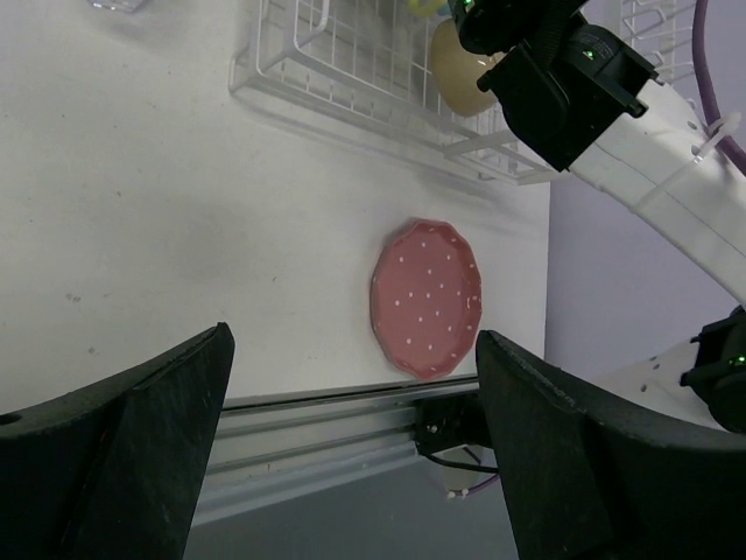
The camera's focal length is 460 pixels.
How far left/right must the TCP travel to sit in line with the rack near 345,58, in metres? 0.028 meters to the left.
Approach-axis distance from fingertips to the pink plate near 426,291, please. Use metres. Approx. 0.274 meters.
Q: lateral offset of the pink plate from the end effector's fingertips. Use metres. 0.070 meters to the right.
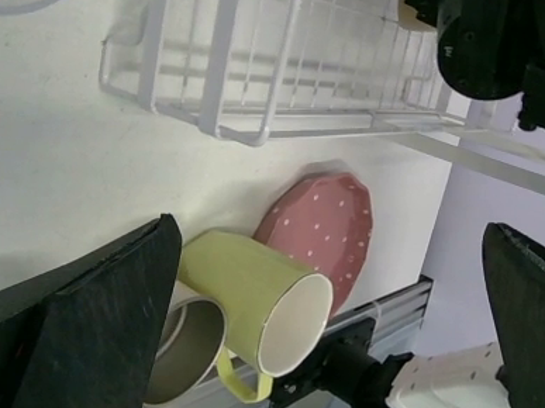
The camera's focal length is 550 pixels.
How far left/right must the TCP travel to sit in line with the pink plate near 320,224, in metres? 0.030 meters to the left.
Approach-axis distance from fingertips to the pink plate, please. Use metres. Approx. 0.243 meters.
